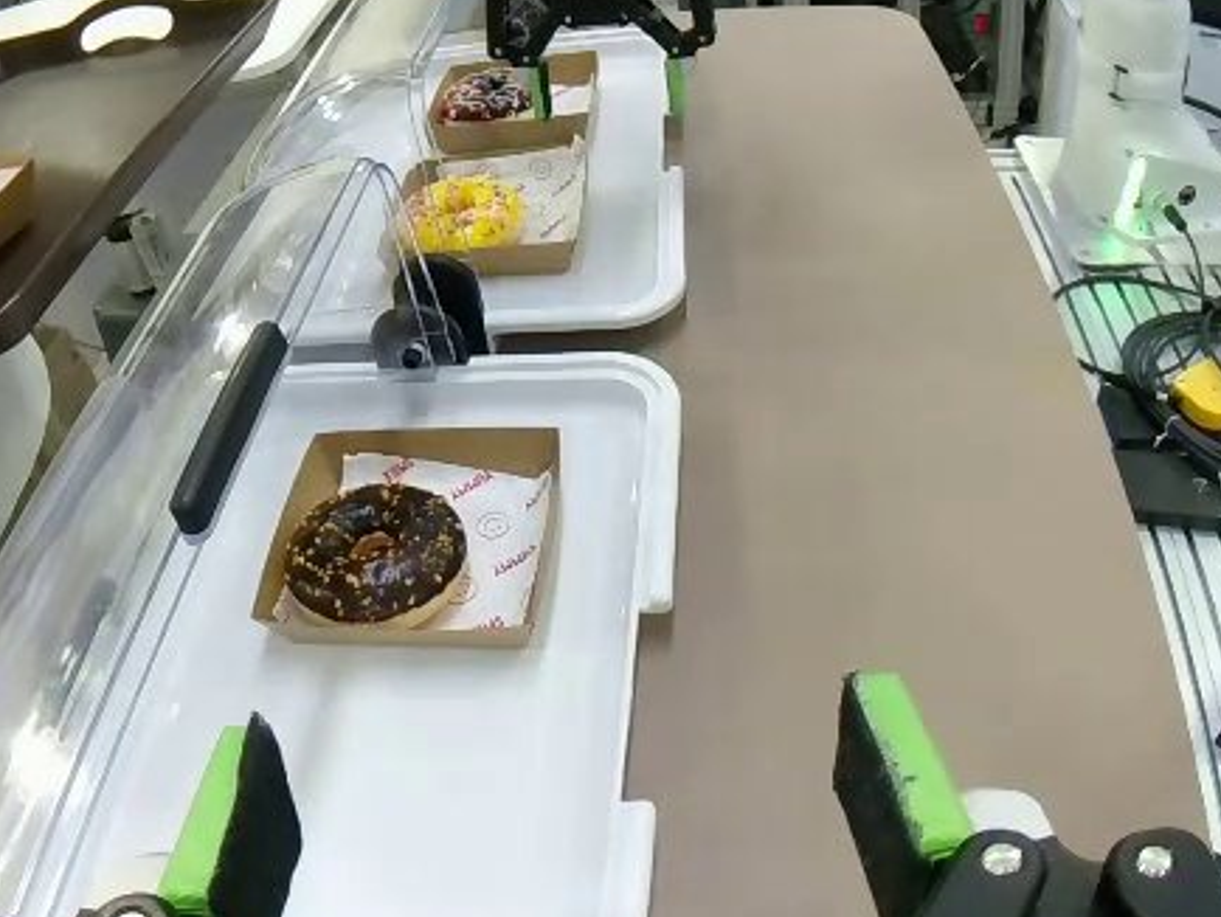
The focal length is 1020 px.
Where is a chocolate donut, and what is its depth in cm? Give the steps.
Location: (375, 558)
Endpoints: (289, 549), (466, 561)
Size in pixels = √((466 − 289)² + (561 − 549)²) = 177 px
Real size ≈ 9.1 cm
Depth = focal length × real size / size in pixels = 1020 × 9.1 / 177 = 52.4 cm
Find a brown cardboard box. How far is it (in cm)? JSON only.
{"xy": [502, 451], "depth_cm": 55.7}
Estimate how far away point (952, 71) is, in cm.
242.3
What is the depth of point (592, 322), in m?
0.619
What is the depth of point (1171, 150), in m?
0.767
